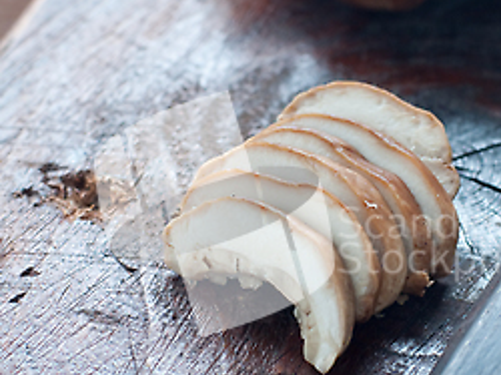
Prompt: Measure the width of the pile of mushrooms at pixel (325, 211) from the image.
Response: 7.0 cm

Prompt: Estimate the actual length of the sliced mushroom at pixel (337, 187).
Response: 4.5 cm

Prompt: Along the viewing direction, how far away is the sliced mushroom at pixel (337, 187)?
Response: 38.1 cm

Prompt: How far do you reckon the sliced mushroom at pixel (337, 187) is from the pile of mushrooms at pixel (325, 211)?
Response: 0.8 cm

